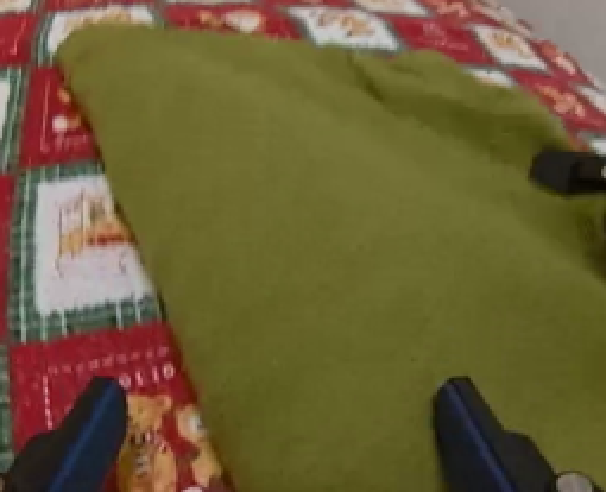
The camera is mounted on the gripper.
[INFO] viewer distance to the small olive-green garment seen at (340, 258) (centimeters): 16
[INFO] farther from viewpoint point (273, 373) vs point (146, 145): point (146, 145)
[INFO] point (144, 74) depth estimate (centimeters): 23
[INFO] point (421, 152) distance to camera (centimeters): 23
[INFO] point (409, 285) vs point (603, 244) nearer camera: point (409, 285)
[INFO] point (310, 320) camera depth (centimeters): 14
